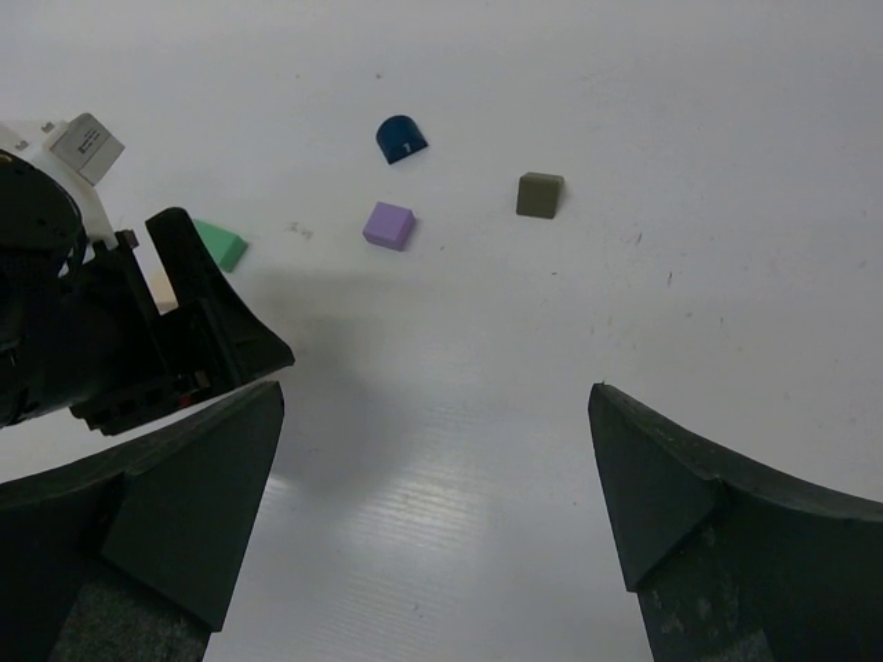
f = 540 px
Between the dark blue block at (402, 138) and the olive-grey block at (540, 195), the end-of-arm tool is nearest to the olive-grey block.
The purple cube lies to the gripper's left.
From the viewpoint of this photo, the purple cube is 40.7 centimetres away.
